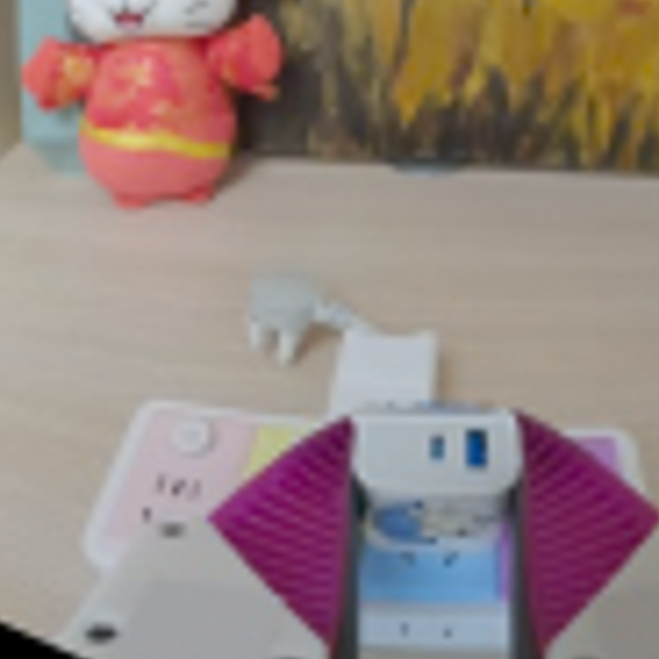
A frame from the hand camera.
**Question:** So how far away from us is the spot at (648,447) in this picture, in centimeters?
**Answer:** Looks like 24.4 cm.

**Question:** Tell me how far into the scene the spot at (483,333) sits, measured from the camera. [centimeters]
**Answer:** About 30.8 cm.

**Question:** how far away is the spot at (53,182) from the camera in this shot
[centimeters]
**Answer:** Approximately 45.3 cm.

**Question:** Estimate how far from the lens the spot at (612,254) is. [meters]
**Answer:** It's about 0.346 m away.

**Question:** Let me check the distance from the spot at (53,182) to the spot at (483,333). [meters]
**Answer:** Around 0.347 m, point to point.

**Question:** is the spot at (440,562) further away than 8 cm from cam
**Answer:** yes

